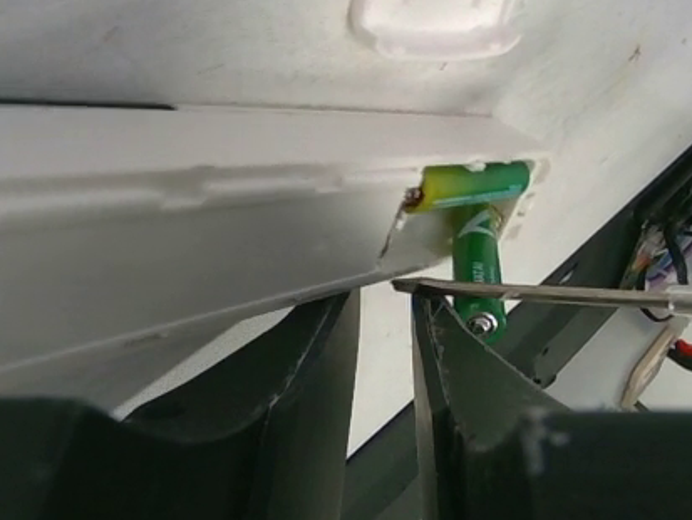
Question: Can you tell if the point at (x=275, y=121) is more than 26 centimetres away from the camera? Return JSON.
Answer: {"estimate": false}

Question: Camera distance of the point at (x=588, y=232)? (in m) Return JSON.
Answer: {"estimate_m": 0.299}

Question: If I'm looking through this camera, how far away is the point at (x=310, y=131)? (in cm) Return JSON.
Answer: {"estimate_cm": 11.2}

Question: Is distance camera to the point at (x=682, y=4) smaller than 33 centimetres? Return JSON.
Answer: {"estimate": true}

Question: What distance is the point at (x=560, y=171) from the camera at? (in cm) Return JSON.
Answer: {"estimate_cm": 23.1}

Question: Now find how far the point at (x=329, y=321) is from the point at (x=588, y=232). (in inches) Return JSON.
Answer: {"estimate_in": 8.7}

